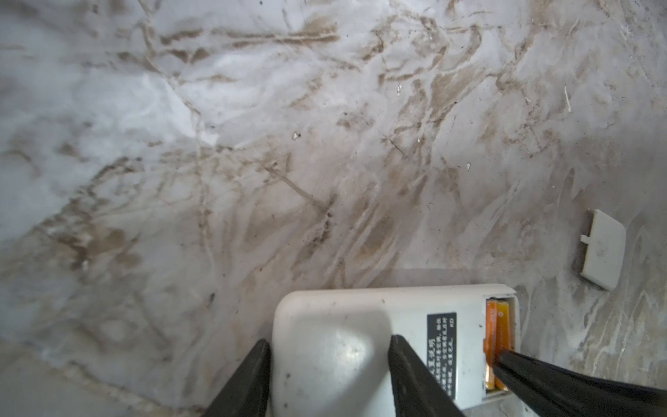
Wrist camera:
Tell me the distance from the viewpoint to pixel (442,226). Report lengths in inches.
5.2 inches
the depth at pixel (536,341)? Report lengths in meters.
0.149 meters
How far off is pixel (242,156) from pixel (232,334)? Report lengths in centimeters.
7.0 centimeters
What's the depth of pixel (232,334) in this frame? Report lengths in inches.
3.8 inches
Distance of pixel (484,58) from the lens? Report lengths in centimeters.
14.8 centimeters
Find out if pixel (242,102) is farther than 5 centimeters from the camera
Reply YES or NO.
YES
